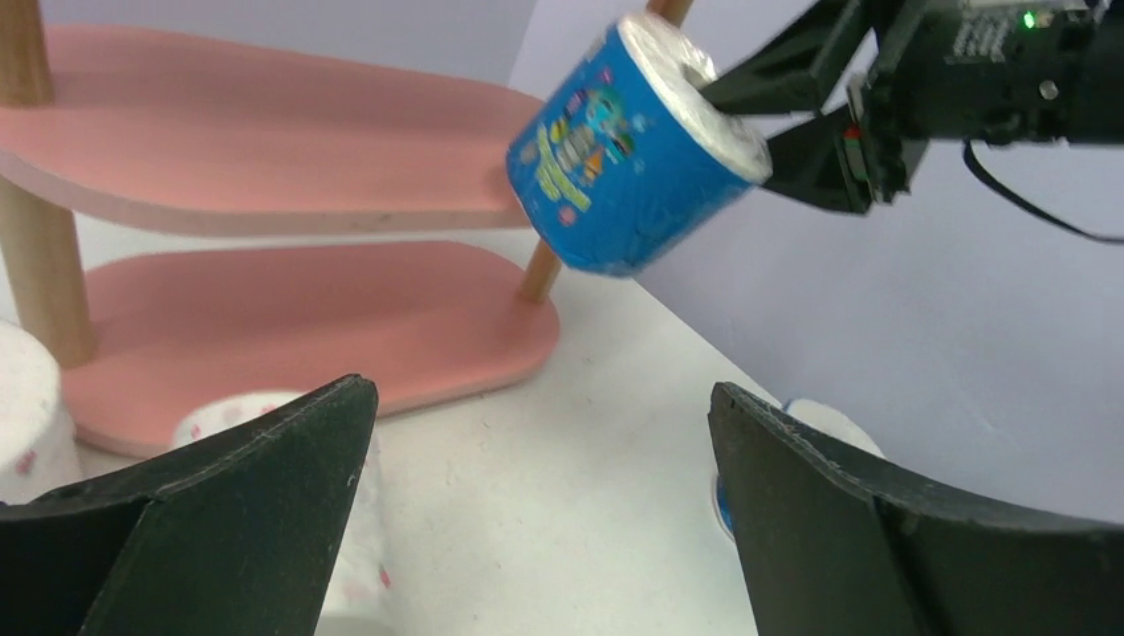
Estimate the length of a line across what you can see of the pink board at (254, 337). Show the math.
Real size ≈ 33.1 cm
Endpoints: (75, 368), (514, 293)
Size in pixels = sqrt((514 - 75)^2 + (368 - 293)^2) = 445 px
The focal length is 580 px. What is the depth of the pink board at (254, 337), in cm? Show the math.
Distance = focal length * real size / size in pixels = 580 * 33.1 / 445 = 43.1 cm
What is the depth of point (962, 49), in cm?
23.2
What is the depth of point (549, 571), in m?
0.395
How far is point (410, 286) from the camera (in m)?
0.507
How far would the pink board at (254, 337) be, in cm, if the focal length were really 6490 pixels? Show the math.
Distance = focal length * real size / size in pixels = 6490 * 33.1 / 445 = 482.7 cm
